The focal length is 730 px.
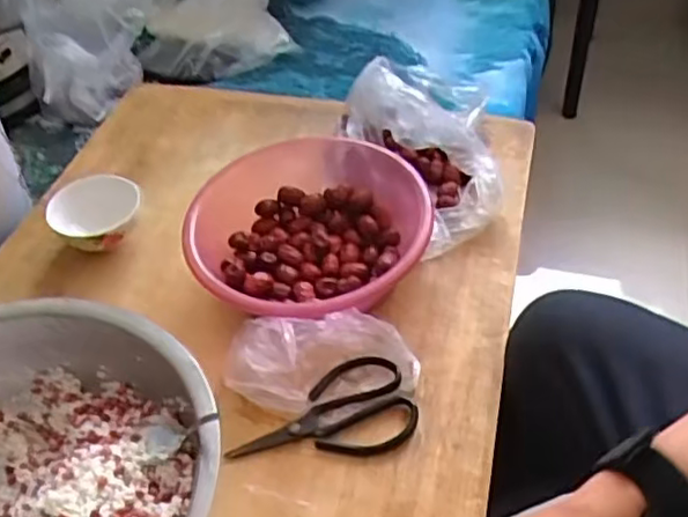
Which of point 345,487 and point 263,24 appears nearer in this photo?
point 345,487

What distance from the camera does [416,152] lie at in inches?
31.85

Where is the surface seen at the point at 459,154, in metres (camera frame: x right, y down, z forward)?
(0.125, -0.112, 0.790)

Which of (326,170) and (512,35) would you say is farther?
(512,35)

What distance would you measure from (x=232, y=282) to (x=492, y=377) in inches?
9.95

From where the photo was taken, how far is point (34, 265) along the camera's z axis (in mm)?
767

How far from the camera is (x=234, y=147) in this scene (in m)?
0.903

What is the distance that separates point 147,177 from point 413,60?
17.46 inches

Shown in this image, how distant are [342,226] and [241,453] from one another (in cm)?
25.6

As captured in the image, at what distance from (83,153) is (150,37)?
31.9 cm

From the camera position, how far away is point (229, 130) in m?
0.922

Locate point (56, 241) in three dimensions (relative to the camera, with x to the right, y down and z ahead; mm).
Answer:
(-306, -18, 776)

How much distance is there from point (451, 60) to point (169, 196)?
1.550 feet

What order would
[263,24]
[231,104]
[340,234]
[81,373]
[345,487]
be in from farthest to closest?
[263,24] > [231,104] > [340,234] > [81,373] > [345,487]

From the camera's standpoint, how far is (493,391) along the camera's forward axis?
0.629m

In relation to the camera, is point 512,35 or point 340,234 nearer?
point 340,234

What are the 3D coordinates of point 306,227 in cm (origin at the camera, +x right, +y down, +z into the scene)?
(-3.8, -3.2, 75.5)

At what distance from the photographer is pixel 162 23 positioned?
3.645ft

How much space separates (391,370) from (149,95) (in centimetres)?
54.2

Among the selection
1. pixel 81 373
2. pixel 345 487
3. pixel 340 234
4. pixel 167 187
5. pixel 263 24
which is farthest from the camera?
pixel 263 24

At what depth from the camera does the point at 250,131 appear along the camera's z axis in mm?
927

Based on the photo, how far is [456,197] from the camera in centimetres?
78.6

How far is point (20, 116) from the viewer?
0.991 meters
